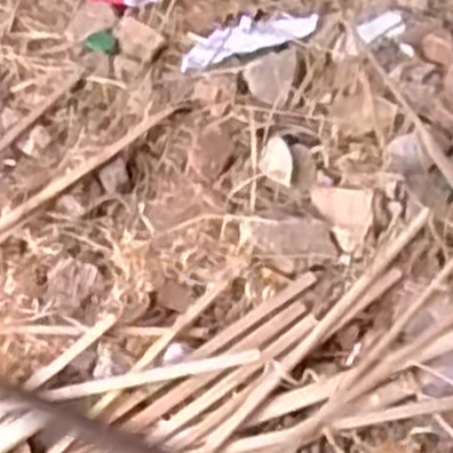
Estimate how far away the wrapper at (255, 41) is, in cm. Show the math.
Edges: (182, 58), (318, 15)
Real size ≈ 19.8 cm
Size in pixels = √((318 − 182)² + (58 − 15)²) = 143 px
Focal length ≈ 900 px
Distance = focal length × real size ÷ size in pixels = 900 × 19.8 ÷ 143 = 124.6 cm
